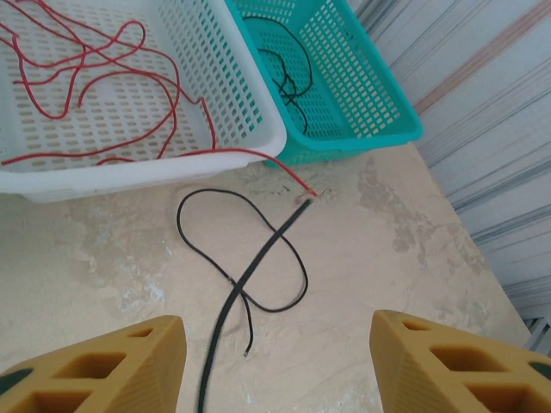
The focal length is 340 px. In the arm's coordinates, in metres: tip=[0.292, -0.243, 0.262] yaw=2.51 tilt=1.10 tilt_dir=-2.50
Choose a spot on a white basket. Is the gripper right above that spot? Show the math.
White basket: at (195, 32)
Going straight down, the gripper lands at: (129, 383)
Error right in the picture ≈ -0.018 m, after correcting for the viewing angle (in raw pixels, the point is right of the landing spot)
Error up in the picture ≈ 0.382 m
Picture right, in the arm's axes = (cos(yaw), sin(yaw)) = (cos(2.51), sin(2.51)) = (-0.807, 0.590)
Picture up, in the arm's axes = (-sin(yaw), cos(yaw)) = (-0.590, -0.807)
Move = error right · picture right + error up · picture up = -0.018 · (-0.807, 0.590) + 0.382 · (-0.590, -0.807) = (-0.211, -0.319) m
New position = tip + move = (0.292, -0.243) + (-0.211, -0.319) = (0.081, -0.562) m
Distance to move = √((-0.211)² + (-0.319)²) = 0.382 m
Lined up (within 0.02 m)? 0.382 ≥ 0.02, so no
